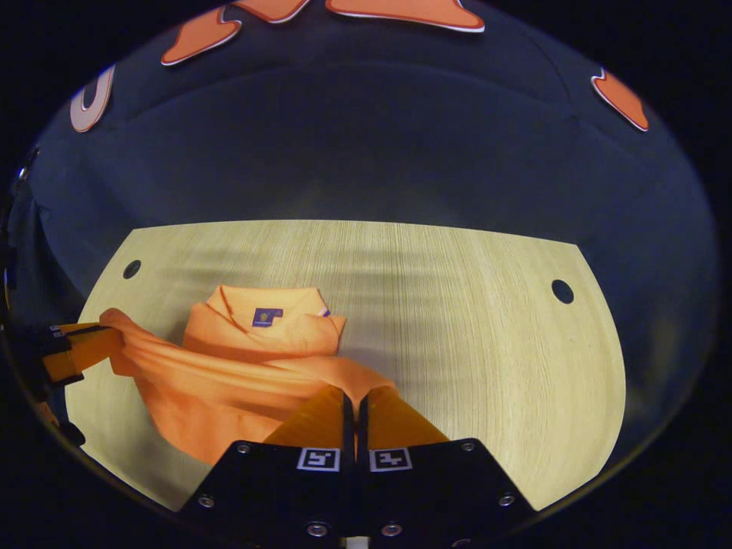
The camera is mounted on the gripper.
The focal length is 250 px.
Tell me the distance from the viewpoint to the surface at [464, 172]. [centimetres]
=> 30.1 centimetres
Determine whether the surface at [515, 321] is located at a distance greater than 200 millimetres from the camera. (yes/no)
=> yes
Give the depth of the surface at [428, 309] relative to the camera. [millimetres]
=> 319 millimetres
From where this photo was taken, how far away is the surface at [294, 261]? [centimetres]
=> 36.8 centimetres
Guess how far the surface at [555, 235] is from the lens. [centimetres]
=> 39.0 centimetres
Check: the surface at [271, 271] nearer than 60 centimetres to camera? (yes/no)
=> yes
